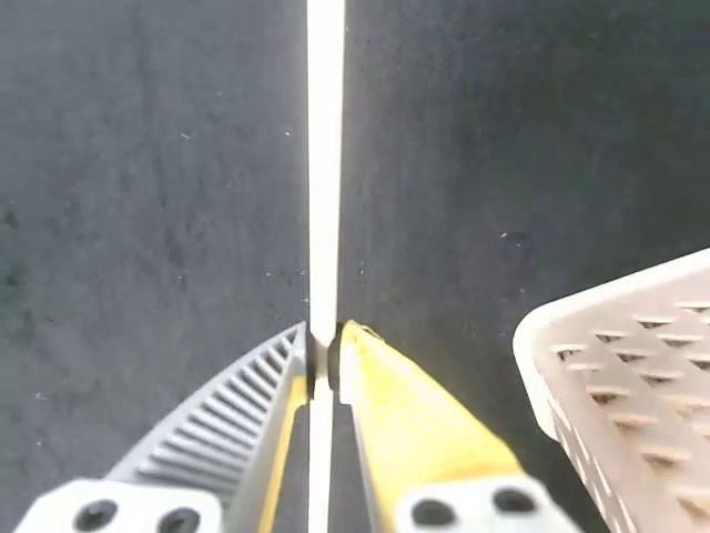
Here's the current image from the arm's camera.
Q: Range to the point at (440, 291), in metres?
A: Looks like 0.209 m.
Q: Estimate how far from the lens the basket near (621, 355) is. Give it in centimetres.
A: Its depth is about 18.5 cm.
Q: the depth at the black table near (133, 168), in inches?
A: Somewhere near 7.8 in.
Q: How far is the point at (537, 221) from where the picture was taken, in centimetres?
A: Its depth is about 20.1 cm.
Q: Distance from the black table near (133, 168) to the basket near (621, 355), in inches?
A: Roughly 7.8 in in a straight line.
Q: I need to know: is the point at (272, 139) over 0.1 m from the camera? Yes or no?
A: yes
